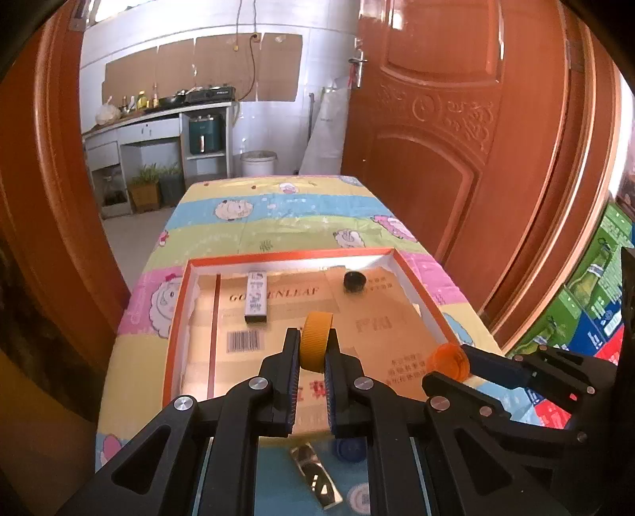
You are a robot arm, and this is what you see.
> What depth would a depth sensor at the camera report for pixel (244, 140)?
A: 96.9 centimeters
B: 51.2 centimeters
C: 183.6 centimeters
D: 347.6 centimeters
C
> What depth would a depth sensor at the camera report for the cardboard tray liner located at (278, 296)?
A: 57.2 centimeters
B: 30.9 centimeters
B
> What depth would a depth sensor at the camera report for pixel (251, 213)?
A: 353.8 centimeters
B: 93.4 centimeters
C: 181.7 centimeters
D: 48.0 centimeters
D
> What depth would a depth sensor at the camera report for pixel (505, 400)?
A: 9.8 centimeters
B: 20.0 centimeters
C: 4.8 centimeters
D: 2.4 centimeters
B
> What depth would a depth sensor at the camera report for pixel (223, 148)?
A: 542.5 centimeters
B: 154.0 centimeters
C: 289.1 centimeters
B
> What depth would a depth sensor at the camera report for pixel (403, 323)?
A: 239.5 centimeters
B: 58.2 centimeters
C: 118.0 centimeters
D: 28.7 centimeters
D
